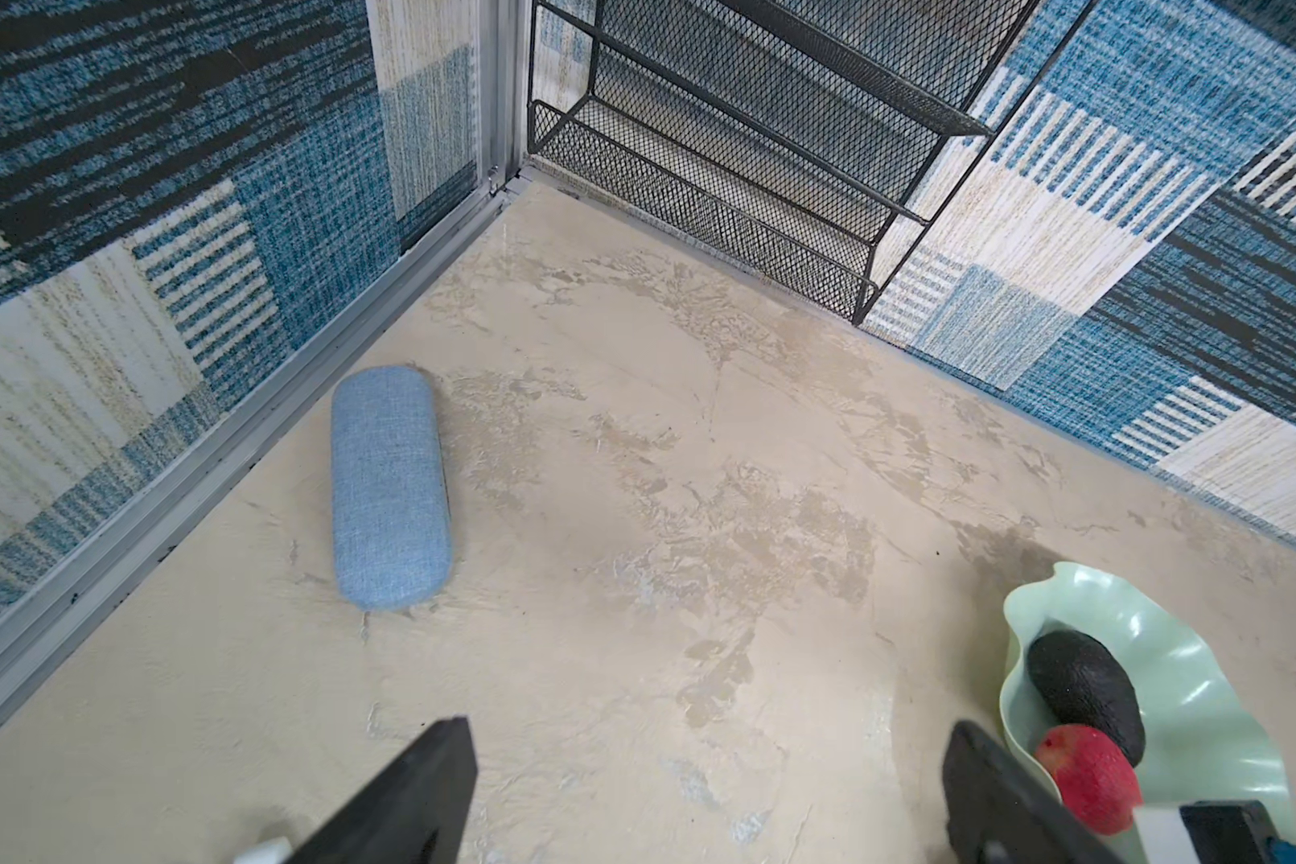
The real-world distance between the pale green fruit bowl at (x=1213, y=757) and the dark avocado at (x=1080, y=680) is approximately 124 millimetres.
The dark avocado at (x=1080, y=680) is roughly 57 millimetres across.
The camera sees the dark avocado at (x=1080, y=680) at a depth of 387 millimetres.
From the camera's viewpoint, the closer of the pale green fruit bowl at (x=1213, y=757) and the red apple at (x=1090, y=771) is the red apple.
